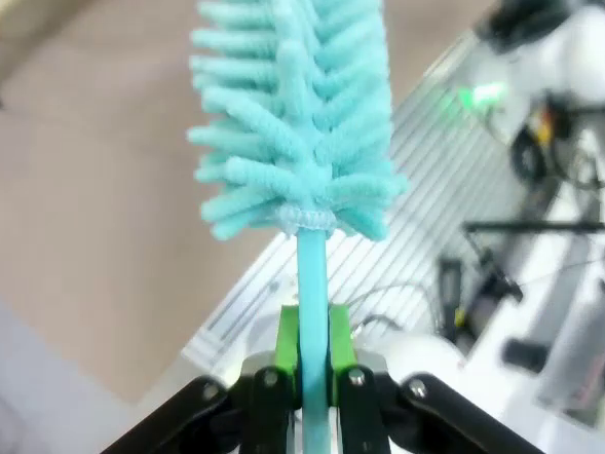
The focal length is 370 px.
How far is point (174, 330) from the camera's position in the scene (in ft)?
1.553

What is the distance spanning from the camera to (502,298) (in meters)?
0.766

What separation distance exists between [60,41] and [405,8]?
1.955ft

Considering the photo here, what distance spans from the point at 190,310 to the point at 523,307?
2.457 feet

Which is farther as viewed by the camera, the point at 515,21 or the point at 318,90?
the point at 515,21

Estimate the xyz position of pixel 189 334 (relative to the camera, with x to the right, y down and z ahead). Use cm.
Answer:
(-15.5, 14.6, 48.1)

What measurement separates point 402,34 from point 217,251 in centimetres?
49.9

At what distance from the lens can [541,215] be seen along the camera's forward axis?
837 millimetres

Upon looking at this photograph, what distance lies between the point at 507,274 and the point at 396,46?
564mm

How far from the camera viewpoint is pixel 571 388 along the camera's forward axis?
2.249ft

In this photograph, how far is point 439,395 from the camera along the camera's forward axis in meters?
0.096

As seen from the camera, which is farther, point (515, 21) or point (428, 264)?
point (515, 21)

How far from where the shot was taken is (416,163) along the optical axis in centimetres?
77.9

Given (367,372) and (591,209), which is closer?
(367,372)

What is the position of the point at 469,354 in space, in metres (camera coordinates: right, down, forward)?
(0.370, 0.282, 0.735)

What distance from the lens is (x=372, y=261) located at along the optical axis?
29.19 inches

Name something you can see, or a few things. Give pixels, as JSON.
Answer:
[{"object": "teal duster", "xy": [293, 115]}]

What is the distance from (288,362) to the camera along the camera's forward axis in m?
0.119
